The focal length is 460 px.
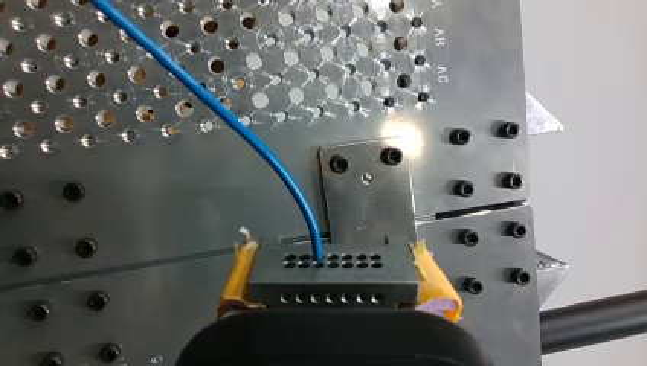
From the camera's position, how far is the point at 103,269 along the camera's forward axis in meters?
0.25

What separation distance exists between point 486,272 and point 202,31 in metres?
0.21

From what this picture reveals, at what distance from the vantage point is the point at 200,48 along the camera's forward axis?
238 mm

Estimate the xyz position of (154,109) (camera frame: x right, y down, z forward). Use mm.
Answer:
(-89, -45, 239)

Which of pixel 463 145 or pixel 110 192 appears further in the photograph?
pixel 463 145

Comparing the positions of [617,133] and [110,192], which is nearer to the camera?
[110,192]

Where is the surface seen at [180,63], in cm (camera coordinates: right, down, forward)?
(-7.5, -6.9, 23.8)

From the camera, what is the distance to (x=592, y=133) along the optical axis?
0.31m

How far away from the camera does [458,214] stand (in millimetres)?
274

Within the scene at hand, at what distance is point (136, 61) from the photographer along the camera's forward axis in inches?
9.24

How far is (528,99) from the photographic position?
285mm

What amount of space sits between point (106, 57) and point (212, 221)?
0.326ft

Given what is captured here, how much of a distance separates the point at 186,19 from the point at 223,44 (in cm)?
2.2

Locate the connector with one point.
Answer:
[333,282]

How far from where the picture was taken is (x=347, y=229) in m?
0.26

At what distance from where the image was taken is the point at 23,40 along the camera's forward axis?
226 mm

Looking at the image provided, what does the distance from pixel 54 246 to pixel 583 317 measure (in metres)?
0.35

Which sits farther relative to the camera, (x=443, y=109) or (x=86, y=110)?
(x=443, y=109)
